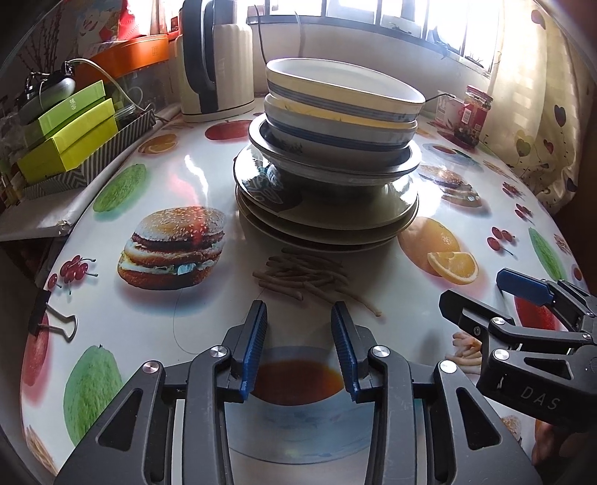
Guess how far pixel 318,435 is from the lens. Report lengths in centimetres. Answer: About 8.8 centimetres
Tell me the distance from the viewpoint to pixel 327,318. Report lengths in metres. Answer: About 0.130 metres
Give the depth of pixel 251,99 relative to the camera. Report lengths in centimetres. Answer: About 35.1 centimetres
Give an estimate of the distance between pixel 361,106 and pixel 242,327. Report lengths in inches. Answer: About 4.8 inches
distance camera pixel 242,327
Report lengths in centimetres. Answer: About 9.7 centimetres
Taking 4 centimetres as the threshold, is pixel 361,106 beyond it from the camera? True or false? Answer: True
